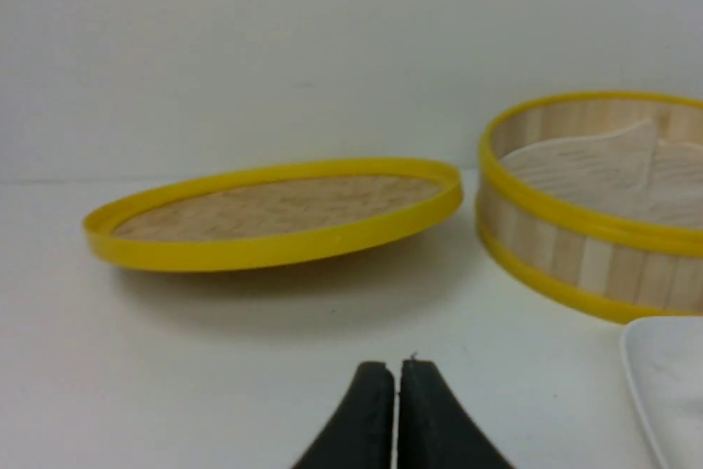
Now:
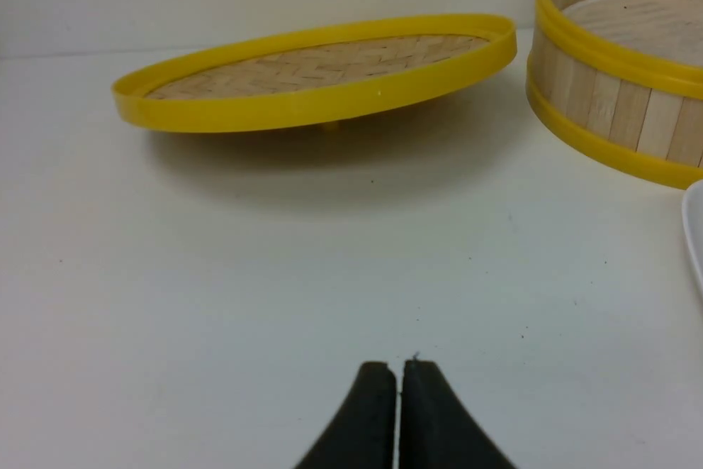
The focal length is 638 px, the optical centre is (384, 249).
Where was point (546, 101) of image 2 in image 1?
[493, 238]
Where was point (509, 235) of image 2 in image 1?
[464, 368]
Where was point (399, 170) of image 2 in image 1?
[358, 303]
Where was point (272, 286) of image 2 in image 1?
[233, 422]
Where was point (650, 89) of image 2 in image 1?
[584, 236]
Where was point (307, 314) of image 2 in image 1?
[268, 452]
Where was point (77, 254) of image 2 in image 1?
[35, 388]
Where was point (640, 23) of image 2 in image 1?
[576, 169]
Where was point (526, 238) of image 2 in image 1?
[479, 371]
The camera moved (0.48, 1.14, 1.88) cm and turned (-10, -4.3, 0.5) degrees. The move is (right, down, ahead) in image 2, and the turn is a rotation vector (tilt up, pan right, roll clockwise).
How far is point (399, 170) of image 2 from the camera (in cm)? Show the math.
Same point in image 1: (358, 303)
Lens distortion: small
With the camera's turn undone = (358, 303) rotated by (10, 4.3, -0.5) degrees = (406, 191)
Shift in y = 191 - 170 = 21 px
Pixels from centre = 191 - 249 = -58 px
Depth = (focal length × move down - pixels from centre × move ahead) / shift = (638 × 1.14 - (-58) × 1.88) / 21 = (727.32 - (-109.04)) / 21 = 836.36 / 21 = 39.8 cm
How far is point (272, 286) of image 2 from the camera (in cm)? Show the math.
Same point in image 1: (233, 422)
Lens distortion: small
With the camera's turn undone = (233, 422) rotated by (10, 4.3, -0.5) degrees = (288, 306)
Shift in y = 306 - 286 = 20 px
Pixels from centre = 306 - 249 = 57 px
Depth = (focal length × move down - pixels from centre × move ahead) / shift = (638 × 1.14 - 57 × 1.88) / 20 = (727.32 - 107.16) / 20 = 620.16 / 20 = 31.0 cm
